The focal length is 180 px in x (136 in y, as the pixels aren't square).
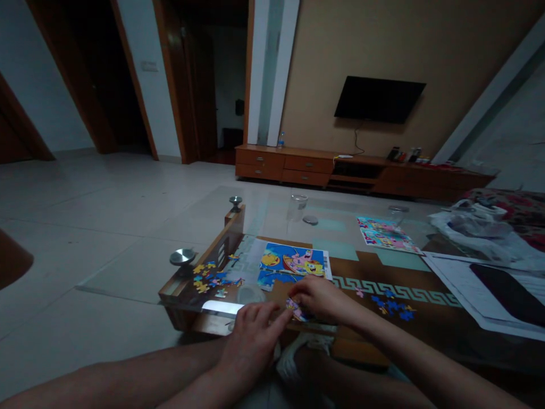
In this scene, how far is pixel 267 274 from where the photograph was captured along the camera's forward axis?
0.386 meters

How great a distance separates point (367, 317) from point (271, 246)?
27.3 centimetres

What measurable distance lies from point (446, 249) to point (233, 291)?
74.6cm

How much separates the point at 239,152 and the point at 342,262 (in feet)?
4.890

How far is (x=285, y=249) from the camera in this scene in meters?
0.462

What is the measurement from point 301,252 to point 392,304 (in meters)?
0.219

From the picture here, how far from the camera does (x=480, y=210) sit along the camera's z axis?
562 millimetres

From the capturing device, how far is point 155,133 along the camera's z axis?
2.220 m

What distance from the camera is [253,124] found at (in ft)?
5.906

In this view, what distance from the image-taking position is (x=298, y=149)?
6.208 ft

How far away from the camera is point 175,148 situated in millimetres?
2288

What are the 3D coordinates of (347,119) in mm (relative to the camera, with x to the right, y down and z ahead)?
(746, -1117, 1731)

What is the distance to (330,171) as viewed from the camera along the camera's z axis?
168.4 centimetres

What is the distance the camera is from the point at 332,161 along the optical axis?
1.621 m

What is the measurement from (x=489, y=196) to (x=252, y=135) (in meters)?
1.870

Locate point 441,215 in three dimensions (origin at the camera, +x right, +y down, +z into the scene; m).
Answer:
(0.650, 0.058, 0.671)

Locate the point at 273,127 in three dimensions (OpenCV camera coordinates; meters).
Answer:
(0.012, -1.045, 1.798)
